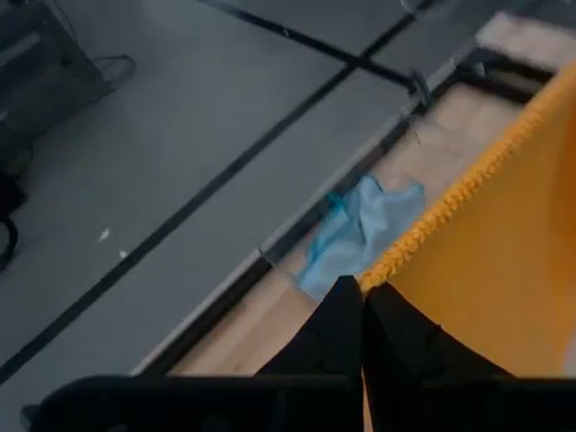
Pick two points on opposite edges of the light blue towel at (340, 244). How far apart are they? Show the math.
True size: about 17.8 cm
Edge pixels: (299, 286), (393, 192)
Size in pixels = sqrt((393 - 299)^2 + (286 - 192)^2) = 133 px
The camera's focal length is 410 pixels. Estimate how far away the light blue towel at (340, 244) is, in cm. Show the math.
Distance = focal length * true size / size in pixels = 410 * 17.8 / 133 = 54.9 cm
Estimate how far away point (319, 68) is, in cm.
203.8
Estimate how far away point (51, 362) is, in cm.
149.5
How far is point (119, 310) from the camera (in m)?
1.552
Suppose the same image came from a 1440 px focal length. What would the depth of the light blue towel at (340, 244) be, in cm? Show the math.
Distance = focal length * true size / size in pixels = 1440 * 17.8 / 133 = 192.7 cm
